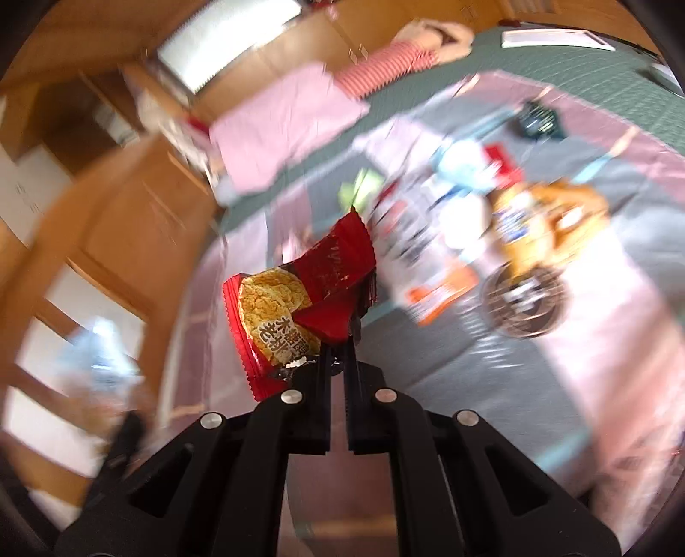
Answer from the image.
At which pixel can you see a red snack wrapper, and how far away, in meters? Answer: x=299, y=304, 0.11 m
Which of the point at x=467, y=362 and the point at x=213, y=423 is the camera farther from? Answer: The point at x=467, y=362
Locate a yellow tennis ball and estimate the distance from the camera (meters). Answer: Not in the image
